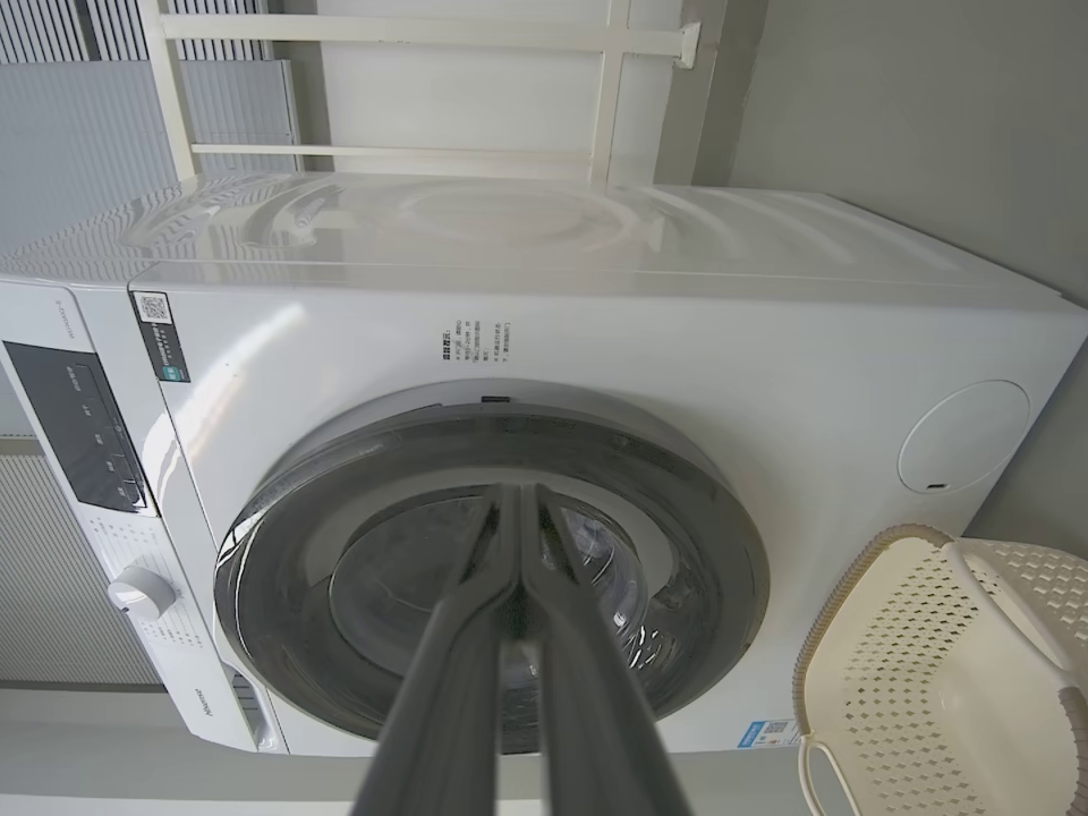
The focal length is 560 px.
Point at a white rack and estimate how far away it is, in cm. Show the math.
Pixel: (611, 37)
Edges: (158, 93), (618, 93)
Size in the image = 618 - 158 = 460 px
True size: about 81.6 cm
Depth = focal length * true size / size in the image = 560 * 81.6 / 460 = 99.3 cm
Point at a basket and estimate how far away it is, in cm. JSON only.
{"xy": [1004, 695], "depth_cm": 47.5}
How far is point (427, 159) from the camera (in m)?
1.12
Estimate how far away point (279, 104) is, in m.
1.05
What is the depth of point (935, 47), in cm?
53.6
